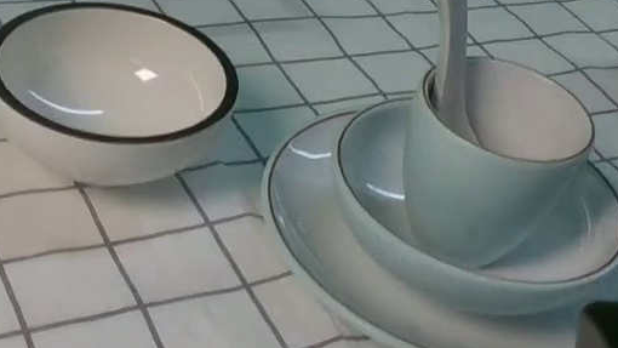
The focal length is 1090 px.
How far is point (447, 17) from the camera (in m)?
0.439
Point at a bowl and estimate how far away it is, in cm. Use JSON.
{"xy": [114, 84], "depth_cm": 52.5}
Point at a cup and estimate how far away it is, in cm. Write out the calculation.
Location: (485, 187)
Edges: (407, 127), (560, 200)
Span in the image = √((560 - 407)² + (200 - 127)²) = 170 px
True span ≈ 6.7 cm
Depth = focal length · true span / span in the image = 1090 · 6.7 / 170 = 43.0 cm
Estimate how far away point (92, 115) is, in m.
0.512
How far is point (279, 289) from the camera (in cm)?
46.3
